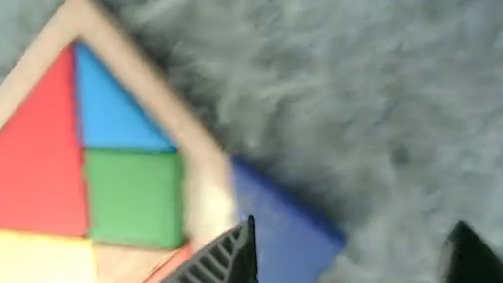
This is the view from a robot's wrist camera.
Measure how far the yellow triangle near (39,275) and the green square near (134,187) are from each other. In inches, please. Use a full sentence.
The distance from the yellow triangle near (39,275) to the green square near (134,187) is 2.3 inches.
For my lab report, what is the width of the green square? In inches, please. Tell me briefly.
Measured across, the green square comes to 1.4 inches.
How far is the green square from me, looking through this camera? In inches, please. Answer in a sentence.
The camera's distance to the green square comes out to 6.3 inches.
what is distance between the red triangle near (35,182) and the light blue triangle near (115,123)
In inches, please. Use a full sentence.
Going straight from the red triangle near (35,182) to the light blue triangle near (115,123) covers 1.6 inches.
